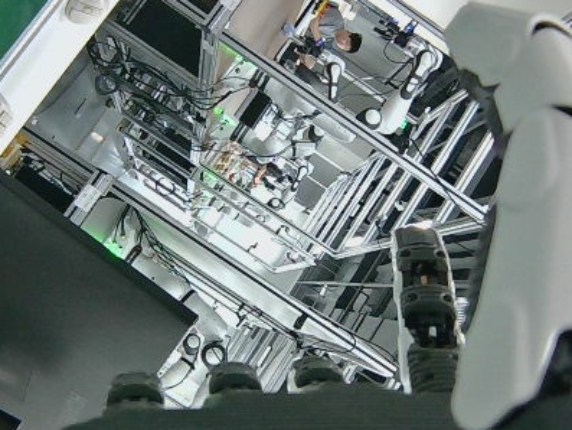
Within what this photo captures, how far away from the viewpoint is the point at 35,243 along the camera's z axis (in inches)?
19.43

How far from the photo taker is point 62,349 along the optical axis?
1.883ft

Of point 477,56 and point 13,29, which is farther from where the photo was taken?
point 13,29

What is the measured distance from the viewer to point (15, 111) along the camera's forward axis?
1089 millimetres

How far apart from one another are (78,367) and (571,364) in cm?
56.7

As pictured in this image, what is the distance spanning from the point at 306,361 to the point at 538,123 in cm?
11.4

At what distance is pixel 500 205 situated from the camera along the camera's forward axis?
0.267ft

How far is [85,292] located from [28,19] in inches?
10.85

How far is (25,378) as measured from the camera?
0.648 metres

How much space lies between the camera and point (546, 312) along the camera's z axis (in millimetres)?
71

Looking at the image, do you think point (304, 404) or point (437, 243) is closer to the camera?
point (304, 404)

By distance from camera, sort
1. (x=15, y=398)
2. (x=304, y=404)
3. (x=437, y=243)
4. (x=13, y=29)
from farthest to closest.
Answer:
(x=15, y=398), (x=13, y=29), (x=437, y=243), (x=304, y=404)

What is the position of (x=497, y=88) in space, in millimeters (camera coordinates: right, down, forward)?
(29, -17, 92)

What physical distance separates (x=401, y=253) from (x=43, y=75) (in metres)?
1.033

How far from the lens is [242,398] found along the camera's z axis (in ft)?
0.299

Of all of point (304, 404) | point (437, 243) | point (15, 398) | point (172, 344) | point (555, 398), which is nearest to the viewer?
point (555, 398)

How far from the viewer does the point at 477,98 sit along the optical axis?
9.9 cm

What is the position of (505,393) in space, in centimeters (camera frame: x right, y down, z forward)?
(2.3, 1.9, 7.1)

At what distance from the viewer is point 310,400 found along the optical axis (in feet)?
0.302

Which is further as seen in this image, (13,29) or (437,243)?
(13,29)

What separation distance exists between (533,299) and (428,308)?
125 millimetres

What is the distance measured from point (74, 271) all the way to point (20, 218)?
54mm

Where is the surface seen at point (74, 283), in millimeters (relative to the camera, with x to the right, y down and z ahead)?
(-160, 52, 502)
